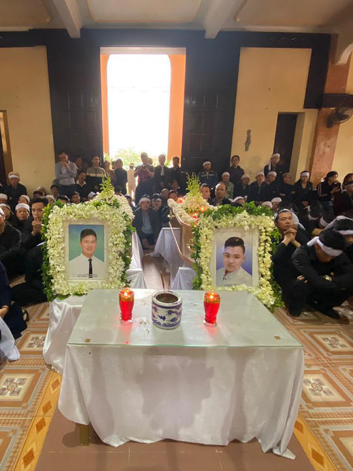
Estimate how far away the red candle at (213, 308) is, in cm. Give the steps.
Opposite edges: (211, 291), (211, 325)
Physical span ≈ 23.1 cm
Span in the image = 325 - 291 = 34 px
Focal length ≈ 290 px
Depth = focal length * physical span / span in the image = 290 * 23.1 / 34 = 197.0 cm
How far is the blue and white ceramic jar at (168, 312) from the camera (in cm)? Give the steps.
Opposite edges: (167, 290), (167, 329)
Physical span ≈ 25.2 cm
Span in the image = 329 - 290 = 39 px
Depth = focal length * physical span / span in the image = 290 * 25.2 / 39 = 187.4 cm
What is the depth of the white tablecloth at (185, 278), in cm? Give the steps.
Opposite edges: (171, 289), (195, 271)
Physical span ≈ 35.2 cm
Span in the image = sqrt((195 - 171)^2 + (289 - 271)^2) = 30 px
Depth = focal length * physical span / span in the image = 290 * 35.2 / 30 = 340.3 cm
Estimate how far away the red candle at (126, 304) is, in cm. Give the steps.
Opposite edges: (126, 287), (126, 322)
Physical span ≈ 23.2 cm
Span in the image = 322 - 287 = 35 px
Depth = focal length * physical span / span in the image = 290 * 23.2 / 35 = 192.2 cm
